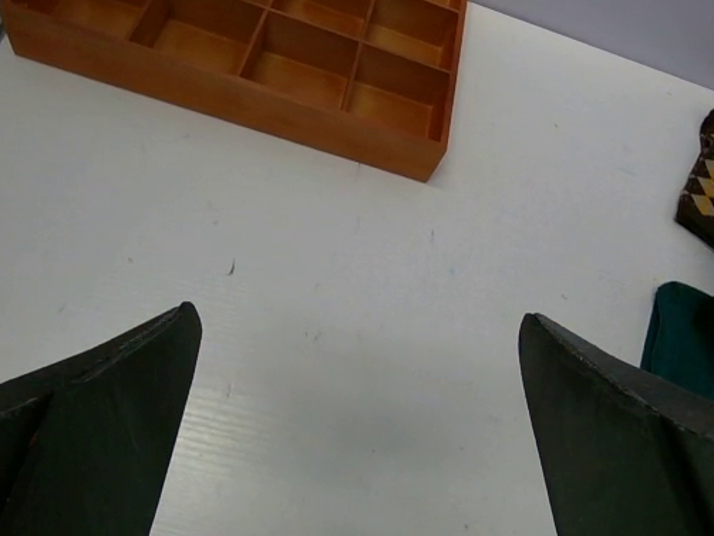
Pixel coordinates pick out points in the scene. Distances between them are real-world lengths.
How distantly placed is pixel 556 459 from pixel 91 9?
0.511 m

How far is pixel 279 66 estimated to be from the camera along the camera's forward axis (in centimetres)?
49.7

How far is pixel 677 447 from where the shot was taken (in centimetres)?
7.0

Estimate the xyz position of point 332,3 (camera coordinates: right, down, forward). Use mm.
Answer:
(-24, -258, 537)

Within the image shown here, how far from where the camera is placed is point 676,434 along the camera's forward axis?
7.2 centimetres

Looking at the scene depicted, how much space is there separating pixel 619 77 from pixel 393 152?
13.33 inches

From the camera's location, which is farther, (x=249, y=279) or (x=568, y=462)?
(x=249, y=279)

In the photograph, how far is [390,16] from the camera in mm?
540

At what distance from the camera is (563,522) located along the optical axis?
0.370ft

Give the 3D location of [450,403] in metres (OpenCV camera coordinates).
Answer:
(0.069, 0.100, 0.410)

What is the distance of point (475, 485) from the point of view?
0.389 m

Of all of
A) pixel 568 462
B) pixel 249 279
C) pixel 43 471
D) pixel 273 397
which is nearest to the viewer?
pixel 43 471

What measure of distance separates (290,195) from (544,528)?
31.1 cm

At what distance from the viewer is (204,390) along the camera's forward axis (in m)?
0.372

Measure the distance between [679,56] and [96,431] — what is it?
73.5 cm

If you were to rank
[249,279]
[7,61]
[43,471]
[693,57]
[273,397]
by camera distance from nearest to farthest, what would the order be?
[43,471]
[273,397]
[249,279]
[7,61]
[693,57]

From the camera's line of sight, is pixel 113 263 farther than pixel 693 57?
No

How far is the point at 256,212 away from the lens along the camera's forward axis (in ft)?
1.432

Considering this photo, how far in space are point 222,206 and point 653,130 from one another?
47.6 cm

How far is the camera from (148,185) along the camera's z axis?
1.391ft

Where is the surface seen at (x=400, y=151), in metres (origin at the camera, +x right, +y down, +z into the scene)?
(0.036, -0.097, 0.461)

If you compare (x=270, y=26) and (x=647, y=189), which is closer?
(x=270, y=26)

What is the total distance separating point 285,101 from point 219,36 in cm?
11.6
